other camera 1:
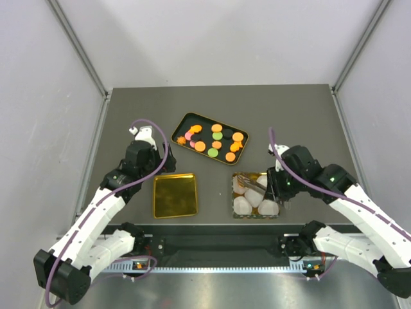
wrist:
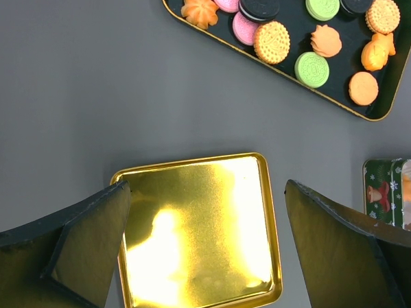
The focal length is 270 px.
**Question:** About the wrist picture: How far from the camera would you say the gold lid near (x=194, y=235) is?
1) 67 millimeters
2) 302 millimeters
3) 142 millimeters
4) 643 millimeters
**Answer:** 2

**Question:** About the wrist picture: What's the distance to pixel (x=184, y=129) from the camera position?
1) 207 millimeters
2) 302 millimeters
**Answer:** 2

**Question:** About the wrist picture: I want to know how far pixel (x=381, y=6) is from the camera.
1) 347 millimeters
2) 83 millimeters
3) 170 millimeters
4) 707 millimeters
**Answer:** 1

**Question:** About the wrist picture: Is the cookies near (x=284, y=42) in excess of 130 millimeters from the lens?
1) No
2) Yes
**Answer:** 2

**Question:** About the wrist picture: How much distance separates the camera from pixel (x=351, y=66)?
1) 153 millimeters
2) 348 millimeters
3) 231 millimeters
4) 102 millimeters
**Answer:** 2

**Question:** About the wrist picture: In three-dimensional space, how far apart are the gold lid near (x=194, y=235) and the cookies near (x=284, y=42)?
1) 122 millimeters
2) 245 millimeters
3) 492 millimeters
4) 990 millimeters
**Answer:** 2

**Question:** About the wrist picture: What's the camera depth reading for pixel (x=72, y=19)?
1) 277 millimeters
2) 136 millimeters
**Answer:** 1

